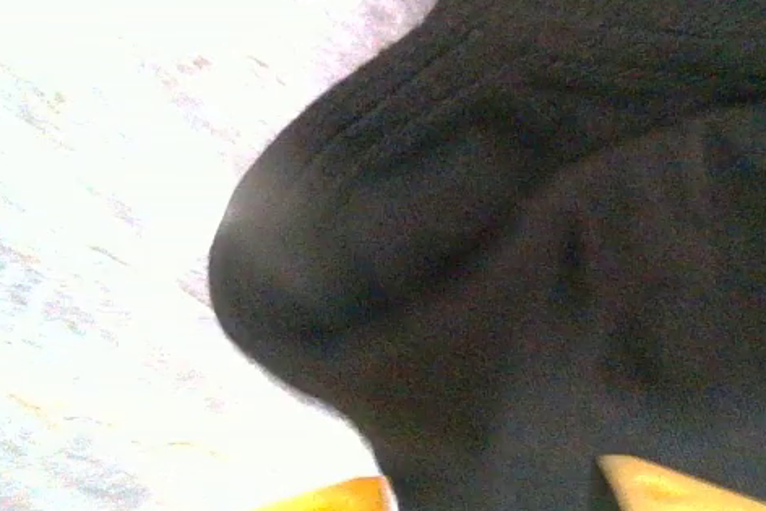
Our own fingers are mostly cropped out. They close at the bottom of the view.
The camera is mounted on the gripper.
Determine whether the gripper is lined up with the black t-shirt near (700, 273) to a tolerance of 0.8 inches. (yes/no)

No.

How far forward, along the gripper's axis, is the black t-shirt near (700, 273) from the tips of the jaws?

Approx. 1.1 inches.

